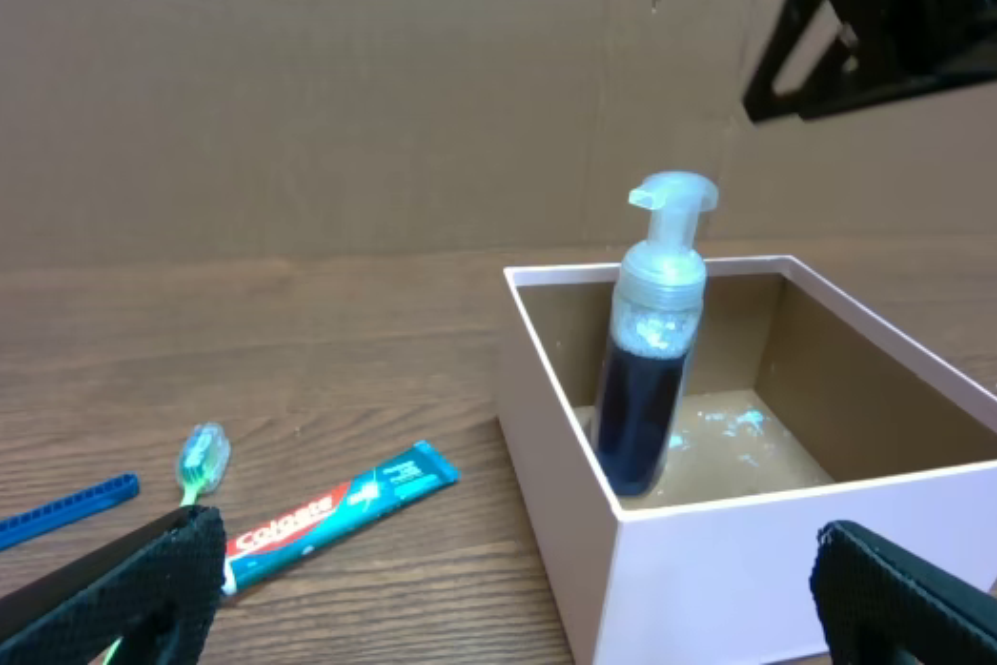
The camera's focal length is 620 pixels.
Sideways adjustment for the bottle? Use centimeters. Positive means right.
6
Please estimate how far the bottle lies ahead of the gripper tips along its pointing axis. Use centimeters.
19
